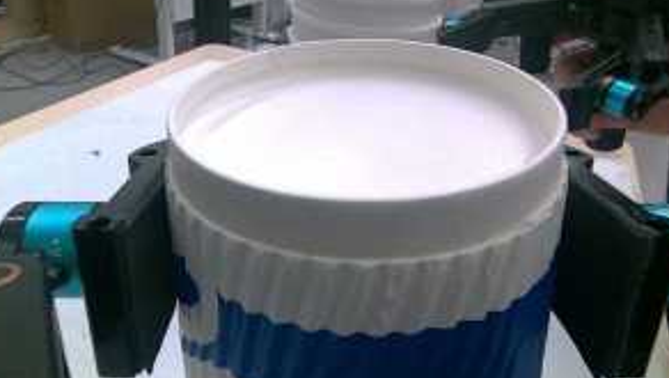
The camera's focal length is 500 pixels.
estimated 3D distance, the spot at pixel (1, 115) to the spot at pixel (457, 67) (centimeters): 209
depth order the spot at pixel (1, 115) vs the spot at pixel (592, 324) - farther: spot at pixel (1, 115)
the spot at pixel (546, 225) camera distance (centimeters): 7
